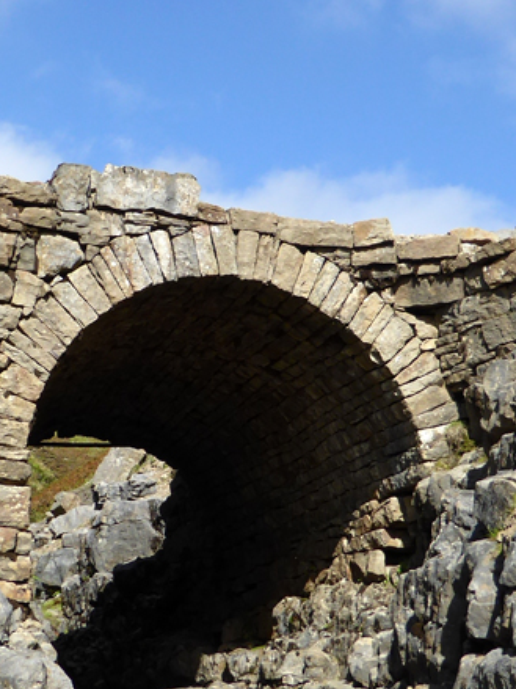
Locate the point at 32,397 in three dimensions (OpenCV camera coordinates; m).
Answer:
(-2.00, 0.47, 9.55)

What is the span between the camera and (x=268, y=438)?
12.9 metres

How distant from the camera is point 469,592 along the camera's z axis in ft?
24.0

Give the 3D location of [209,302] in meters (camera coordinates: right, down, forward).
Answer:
(-0.49, -0.42, 10.89)

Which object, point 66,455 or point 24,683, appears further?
point 66,455

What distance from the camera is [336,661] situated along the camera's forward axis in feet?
33.0

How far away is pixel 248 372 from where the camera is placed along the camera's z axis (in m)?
12.0

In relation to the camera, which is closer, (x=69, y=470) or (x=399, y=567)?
(x=399, y=567)

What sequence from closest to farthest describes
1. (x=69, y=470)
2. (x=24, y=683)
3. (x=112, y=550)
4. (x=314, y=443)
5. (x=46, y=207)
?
(x=24, y=683) < (x=46, y=207) < (x=314, y=443) < (x=112, y=550) < (x=69, y=470)

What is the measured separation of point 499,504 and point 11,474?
4068mm

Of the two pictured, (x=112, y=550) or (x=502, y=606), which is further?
(x=112, y=550)

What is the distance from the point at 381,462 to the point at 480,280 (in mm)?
2057

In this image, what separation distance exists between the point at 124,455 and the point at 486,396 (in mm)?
15100

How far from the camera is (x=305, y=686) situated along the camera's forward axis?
9.81 m

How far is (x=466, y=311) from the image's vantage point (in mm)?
10884

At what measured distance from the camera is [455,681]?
23.3 feet

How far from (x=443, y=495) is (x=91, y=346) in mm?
3802

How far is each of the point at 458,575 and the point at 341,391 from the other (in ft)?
12.8

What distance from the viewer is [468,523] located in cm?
835

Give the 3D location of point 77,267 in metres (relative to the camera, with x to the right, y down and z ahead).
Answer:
(-1.64, -0.70, 9.85)

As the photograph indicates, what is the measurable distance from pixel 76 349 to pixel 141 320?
0.73 m

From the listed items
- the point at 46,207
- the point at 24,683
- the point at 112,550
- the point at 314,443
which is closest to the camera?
the point at 24,683

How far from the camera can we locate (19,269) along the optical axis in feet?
31.7
